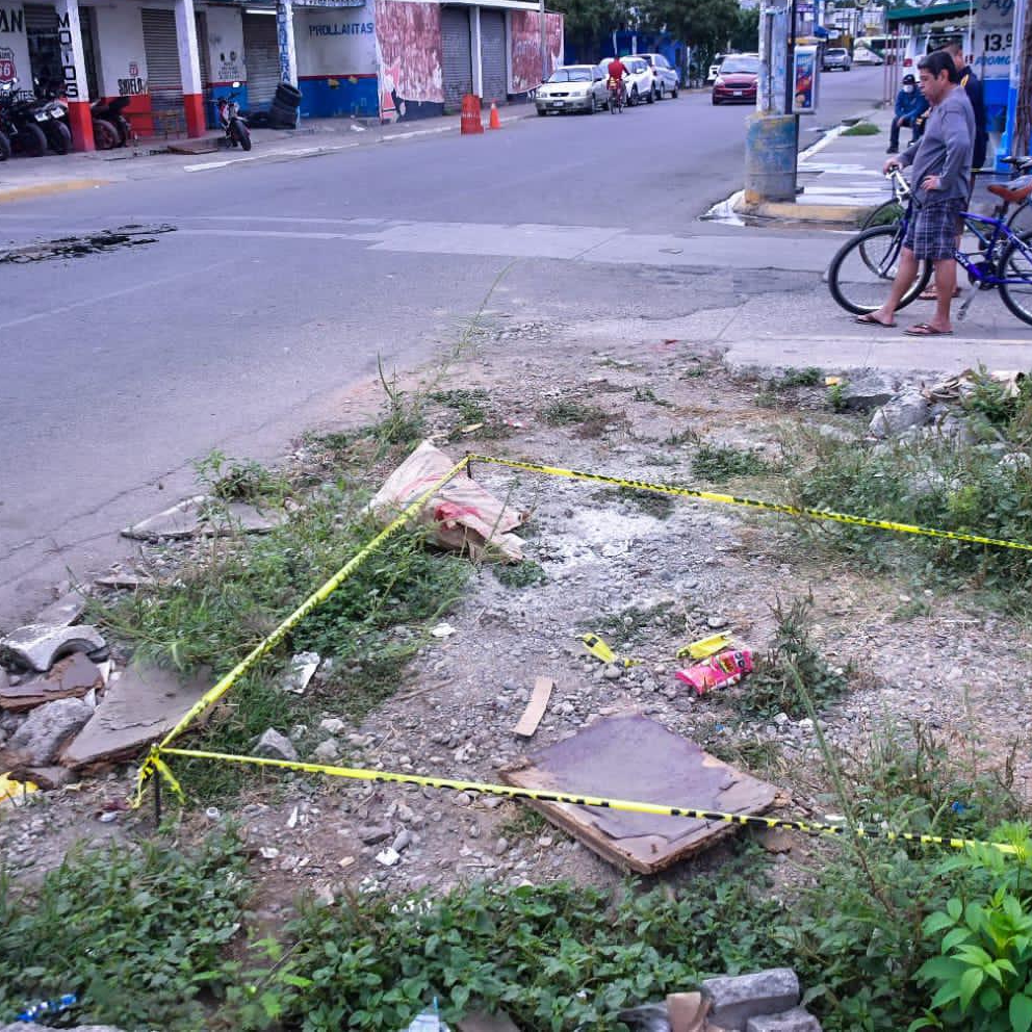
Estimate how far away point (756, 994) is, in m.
2.81
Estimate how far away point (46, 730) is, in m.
4.17
